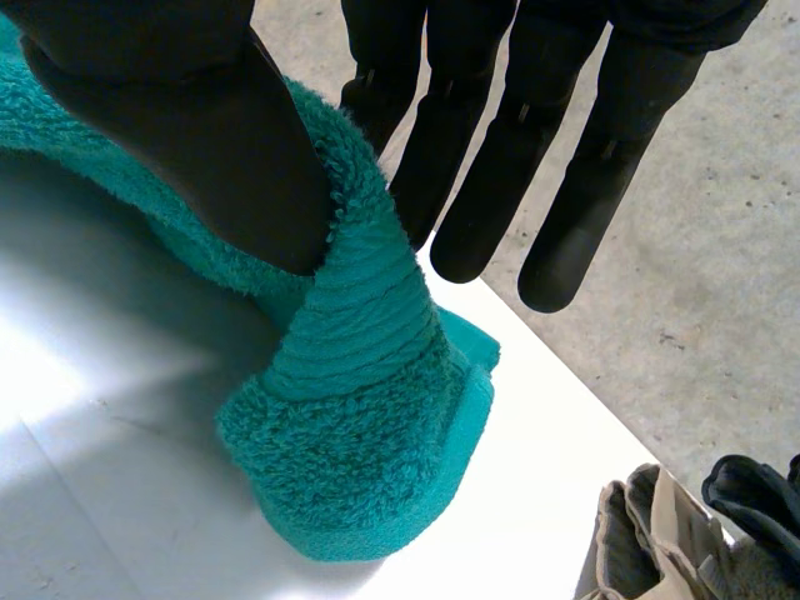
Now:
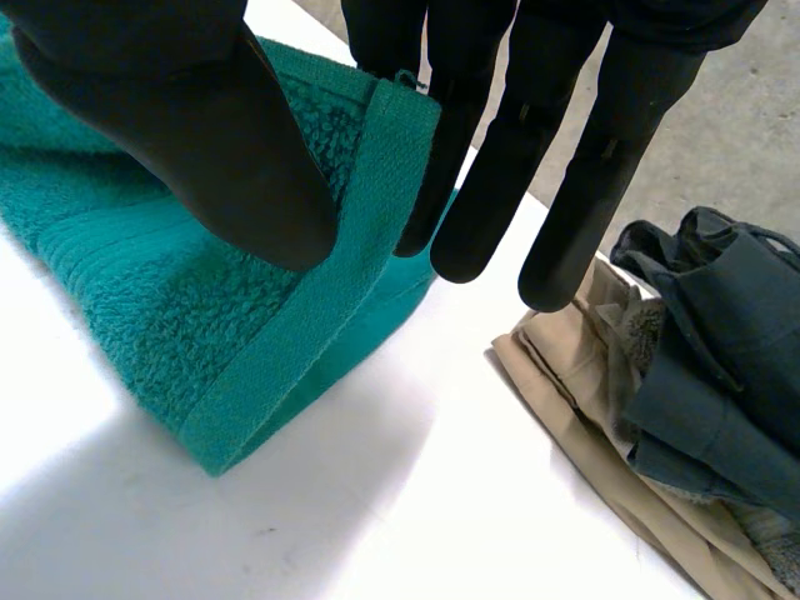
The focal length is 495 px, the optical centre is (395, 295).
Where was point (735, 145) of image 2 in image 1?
[794, 351]
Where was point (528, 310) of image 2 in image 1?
[591, 538]
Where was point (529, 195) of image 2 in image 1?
[565, 367]
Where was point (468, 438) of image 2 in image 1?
out of view
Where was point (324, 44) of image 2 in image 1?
hidden
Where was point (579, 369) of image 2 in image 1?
out of view
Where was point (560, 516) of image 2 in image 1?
out of view
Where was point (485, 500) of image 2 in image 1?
out of view
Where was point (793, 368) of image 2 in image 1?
out of view
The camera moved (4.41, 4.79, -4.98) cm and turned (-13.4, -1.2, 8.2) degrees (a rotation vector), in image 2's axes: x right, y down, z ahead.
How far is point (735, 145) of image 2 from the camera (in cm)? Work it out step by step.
Match in image 1: (794, 351)
Lens distortion: small
With the camera's turn undone = (794, 351) rotated by (13.4, 1.2, -8.2) degrees = (813, 175)
Parallax in x = 813 - 735 = 78 px
Pixels from centre = 813 - 395 = 418 px
Depth = (focal length * move right - pixels from centre * move ahead) / parallax = (495 * 4.41 - 418 * (-4.98)) / 78 = (2182.95 - (-2081.64)) / 78 = 4264.59 / 78 = 54.7 cm
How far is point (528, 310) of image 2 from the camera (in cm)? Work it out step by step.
Match in image 1: (591, 538)
Lens distortion: small
With the camera's turn undone = (591, 538) rotated by (13.4, 1.2, -8.2) degrees = (611, 381)
Parallax in x = 611 - 528 = 83 px
Pixels from centre = 611 - 395 = 216 px
Depth = (focal length * move right - pixels from centre * move ahead) / parallax = (495 * 4.41 - 216 * (-4.98)) / 83 = (2182.95 - (-1075.68)) / 83 = 3258.63 / 83 = 39.3 cm
